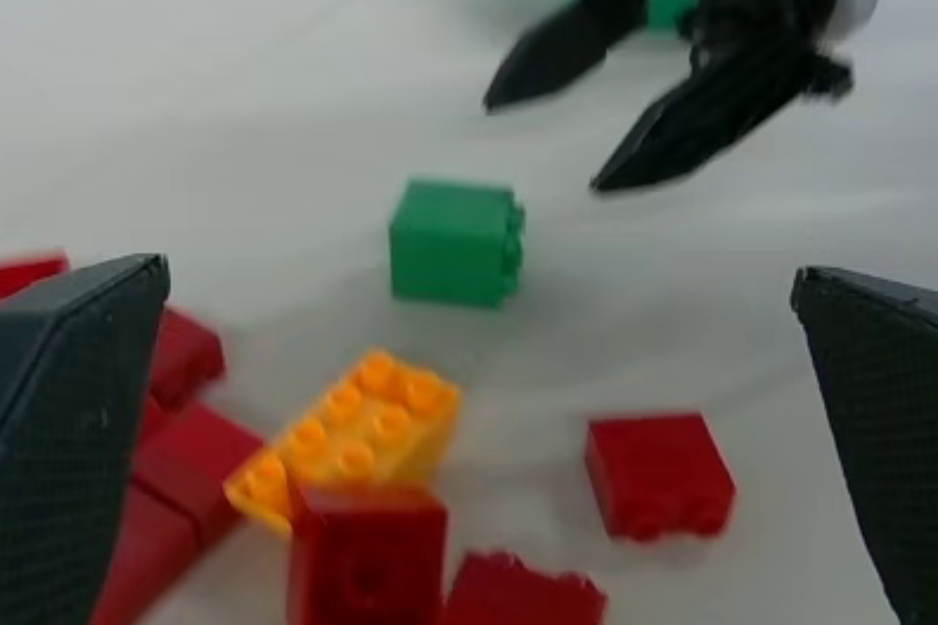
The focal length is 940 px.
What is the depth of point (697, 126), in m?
0.28
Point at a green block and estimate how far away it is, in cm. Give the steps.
Position in the image: (453, 230)
Endpoints: (388, 236), (523, 250)
Apparent span = √((523 − 388)² + (250 − 236)²) = 136 px
Real span ≈ 4.4 cm
Distance from the camera = focal length × real span / apparent span = 940 × 4.4 / 136 = 30.4 cm
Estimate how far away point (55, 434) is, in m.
0.07
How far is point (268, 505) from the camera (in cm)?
22.1
